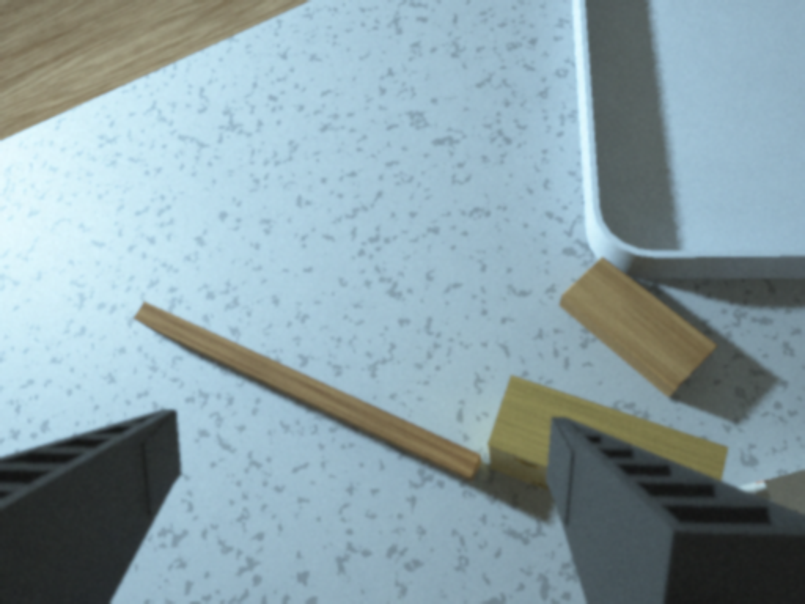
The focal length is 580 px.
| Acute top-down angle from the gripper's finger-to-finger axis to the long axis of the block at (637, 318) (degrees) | 47 |
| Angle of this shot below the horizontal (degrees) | 65 |
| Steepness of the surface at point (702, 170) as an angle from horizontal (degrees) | 0 |
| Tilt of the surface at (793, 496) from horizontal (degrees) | 29 |
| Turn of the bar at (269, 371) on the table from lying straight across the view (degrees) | 26 |
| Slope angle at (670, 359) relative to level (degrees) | 0 |
